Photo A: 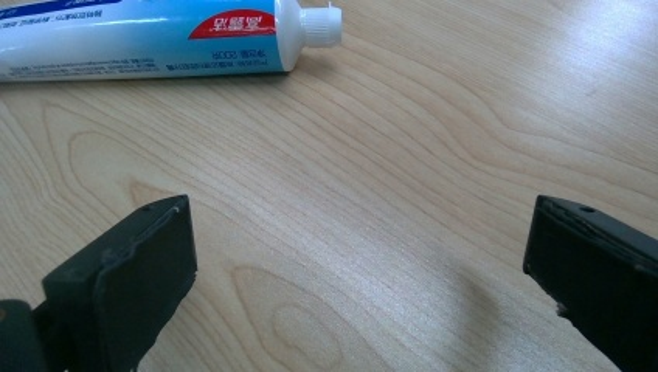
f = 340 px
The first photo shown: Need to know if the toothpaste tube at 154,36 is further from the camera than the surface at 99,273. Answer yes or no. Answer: Yes
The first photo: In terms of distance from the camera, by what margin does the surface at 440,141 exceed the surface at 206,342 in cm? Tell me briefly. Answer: The surface at 440,141 is 4.1 centimetres farther back.
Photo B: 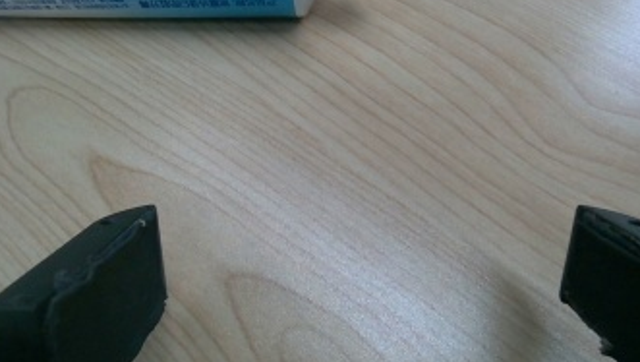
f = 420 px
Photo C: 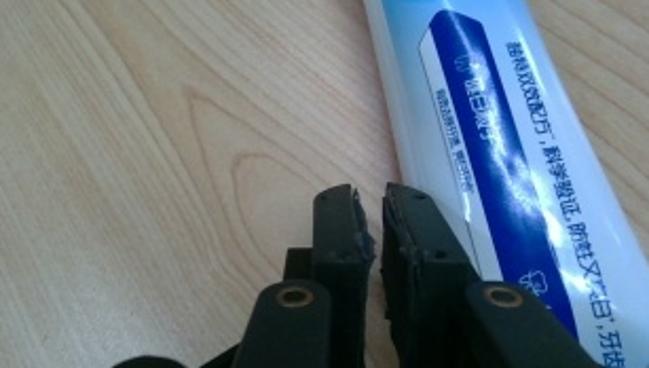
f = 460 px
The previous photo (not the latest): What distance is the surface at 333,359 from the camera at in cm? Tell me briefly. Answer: I'd estimate 10.0 centimetres.
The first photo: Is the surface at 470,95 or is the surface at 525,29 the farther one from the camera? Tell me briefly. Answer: The surface at 525,29 is further away.
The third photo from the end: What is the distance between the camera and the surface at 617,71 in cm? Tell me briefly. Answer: 16.8 centimetres from the camera.
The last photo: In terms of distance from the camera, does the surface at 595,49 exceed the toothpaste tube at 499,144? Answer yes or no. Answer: Yes
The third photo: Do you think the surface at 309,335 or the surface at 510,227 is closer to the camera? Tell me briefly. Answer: That would be the surface at 309,335.
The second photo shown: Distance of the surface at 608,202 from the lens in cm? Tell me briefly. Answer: Estimated at 12.2 centimetres.
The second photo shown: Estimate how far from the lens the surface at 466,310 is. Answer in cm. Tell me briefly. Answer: It's roughly 10.6 centimetres from the lens.
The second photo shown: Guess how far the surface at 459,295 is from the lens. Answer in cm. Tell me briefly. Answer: The depth is 10.8 centimetres.
